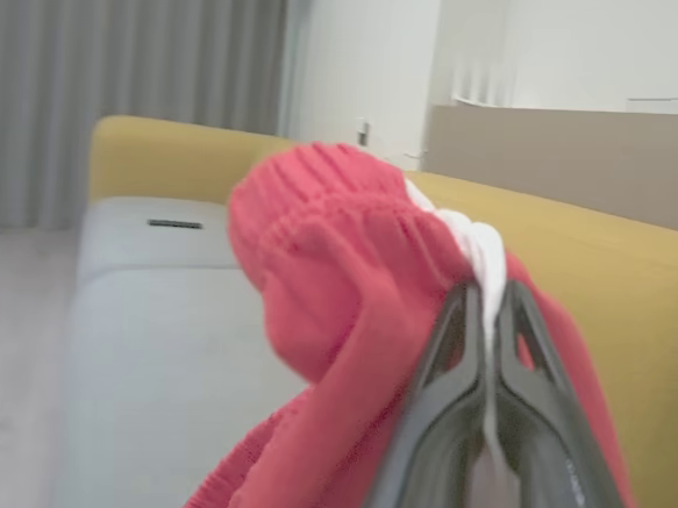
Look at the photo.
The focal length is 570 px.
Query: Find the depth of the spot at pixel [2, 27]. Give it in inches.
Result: About 126 inches
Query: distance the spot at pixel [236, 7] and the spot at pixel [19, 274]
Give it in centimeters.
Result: About 190 centimeters
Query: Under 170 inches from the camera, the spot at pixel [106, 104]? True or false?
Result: True
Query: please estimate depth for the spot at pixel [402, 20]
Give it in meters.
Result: About 2.07 meters
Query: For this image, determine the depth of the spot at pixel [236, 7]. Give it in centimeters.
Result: About 352 centimeters
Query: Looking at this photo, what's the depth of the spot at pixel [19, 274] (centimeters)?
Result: About 259 centimeters
